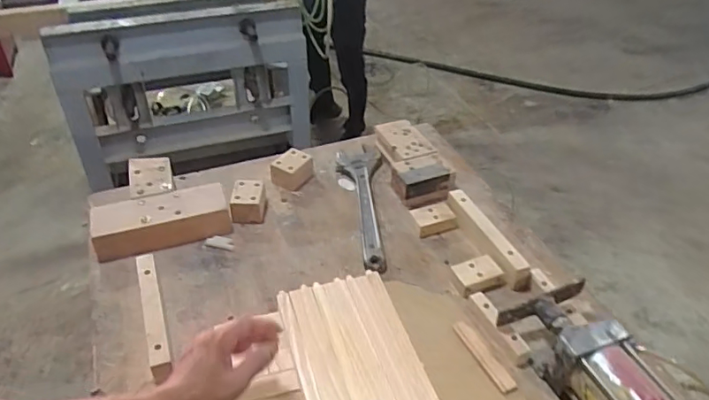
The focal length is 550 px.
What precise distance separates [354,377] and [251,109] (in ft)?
4.866

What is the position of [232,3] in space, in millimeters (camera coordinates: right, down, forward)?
(-392, -629, 1744)

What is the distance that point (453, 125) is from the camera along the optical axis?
2.888 m

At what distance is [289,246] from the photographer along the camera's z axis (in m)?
0.982

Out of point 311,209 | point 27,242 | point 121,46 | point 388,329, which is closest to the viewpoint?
point 388,329

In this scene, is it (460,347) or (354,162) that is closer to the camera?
(460,347)

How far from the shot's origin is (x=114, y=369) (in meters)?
0.766

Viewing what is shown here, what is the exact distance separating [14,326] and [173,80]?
99.2 centimetres

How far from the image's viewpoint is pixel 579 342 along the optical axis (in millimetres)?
712

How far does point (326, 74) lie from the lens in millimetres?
2362

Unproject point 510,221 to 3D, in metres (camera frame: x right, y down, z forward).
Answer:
(0.304, 0.042, 1.061)

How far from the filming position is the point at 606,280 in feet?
6.692

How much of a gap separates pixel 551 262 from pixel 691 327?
1154mm

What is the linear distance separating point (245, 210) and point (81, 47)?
39.93 inches

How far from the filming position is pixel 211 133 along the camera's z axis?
6.808 ft

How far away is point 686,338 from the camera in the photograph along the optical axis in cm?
178.5

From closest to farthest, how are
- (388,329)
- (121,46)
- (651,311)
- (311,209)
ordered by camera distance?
(388,329) < (311,209) < (121,46) < (651,311)

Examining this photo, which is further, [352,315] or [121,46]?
[121,46]

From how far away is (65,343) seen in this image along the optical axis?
1795 millimetres

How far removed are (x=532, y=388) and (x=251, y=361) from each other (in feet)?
1.342

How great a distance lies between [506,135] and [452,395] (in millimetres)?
2277

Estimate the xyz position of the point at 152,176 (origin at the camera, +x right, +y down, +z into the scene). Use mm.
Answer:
(-379, -44, 1022)

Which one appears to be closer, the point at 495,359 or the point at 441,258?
the point at 495,359
